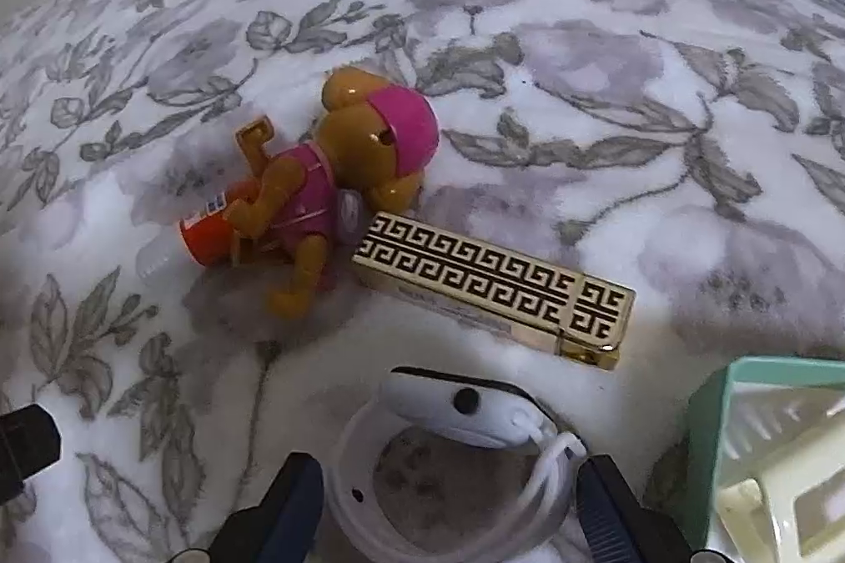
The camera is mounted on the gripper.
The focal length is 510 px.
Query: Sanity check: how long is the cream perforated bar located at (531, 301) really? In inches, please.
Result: 3.1 inches.
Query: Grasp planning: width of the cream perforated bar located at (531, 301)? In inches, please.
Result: 0.9 inches.
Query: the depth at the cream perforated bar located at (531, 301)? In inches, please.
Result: 5.3 inches.
